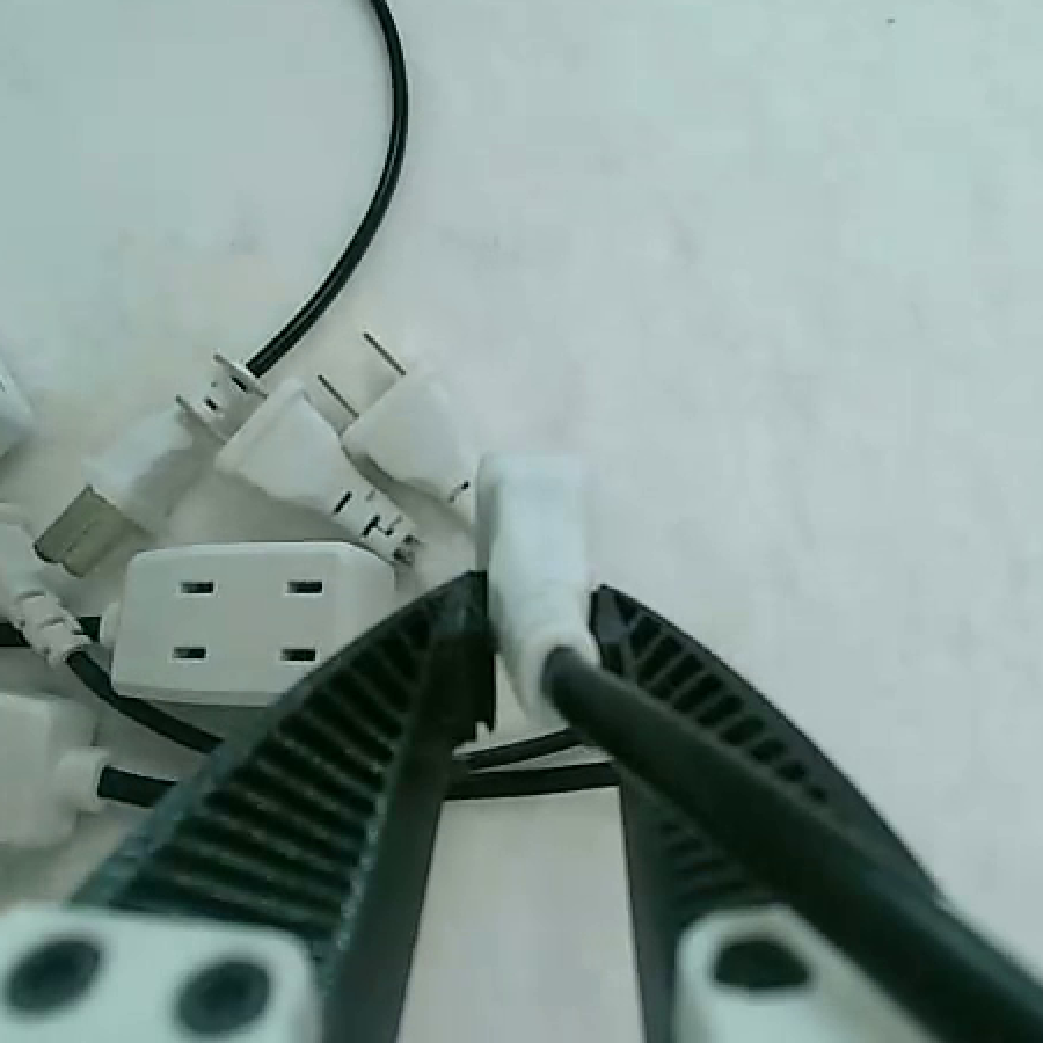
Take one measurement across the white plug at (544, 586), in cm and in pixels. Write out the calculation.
Actual size: about 1.2 cm
Opposite edges: (491, 591), (592, 583)
Apparent size = sqrt((592 - 491)^2 + (591 - 583)^2) = 101 px
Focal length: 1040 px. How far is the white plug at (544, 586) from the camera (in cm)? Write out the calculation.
Distance from the camera = focal length * actual size / apparent size = 1040 * 1.2 / 101 = 12.4 cm
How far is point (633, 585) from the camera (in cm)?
20.0
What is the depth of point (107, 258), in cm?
23.4
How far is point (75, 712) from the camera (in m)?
0.20
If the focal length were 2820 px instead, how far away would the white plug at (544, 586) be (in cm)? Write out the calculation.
Distance from the camera = focal length * actual size / apparent size = 2820 * 1.2 / 101 = 33.5 cm
